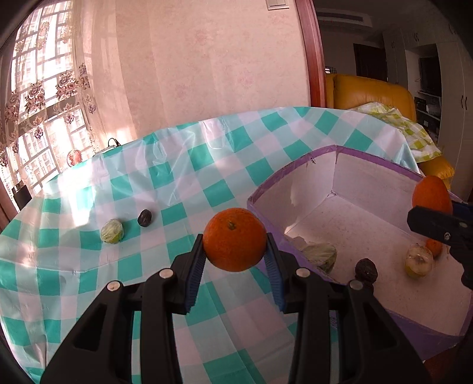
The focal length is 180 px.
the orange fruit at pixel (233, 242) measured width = 3.9cm
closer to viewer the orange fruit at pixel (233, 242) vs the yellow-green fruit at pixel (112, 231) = the orange fruit
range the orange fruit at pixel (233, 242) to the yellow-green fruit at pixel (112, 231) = 34.8cm
